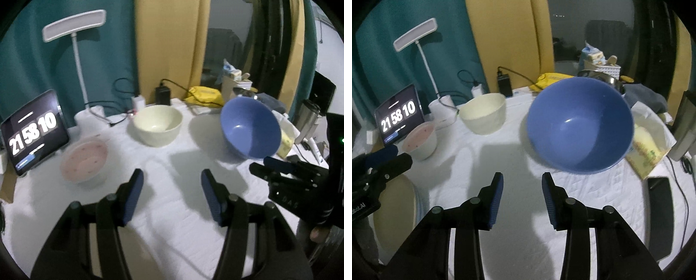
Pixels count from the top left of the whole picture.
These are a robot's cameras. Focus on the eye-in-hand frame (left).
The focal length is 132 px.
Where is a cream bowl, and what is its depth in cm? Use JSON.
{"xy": [157, 125], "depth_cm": 37.0}
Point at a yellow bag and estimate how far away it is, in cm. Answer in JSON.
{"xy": [203, 94], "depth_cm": 41.9}
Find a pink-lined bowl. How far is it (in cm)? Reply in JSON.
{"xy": [85, 162], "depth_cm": 26.1}
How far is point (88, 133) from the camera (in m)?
0.325
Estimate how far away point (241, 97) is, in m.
0.284
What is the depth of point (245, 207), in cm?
6.0
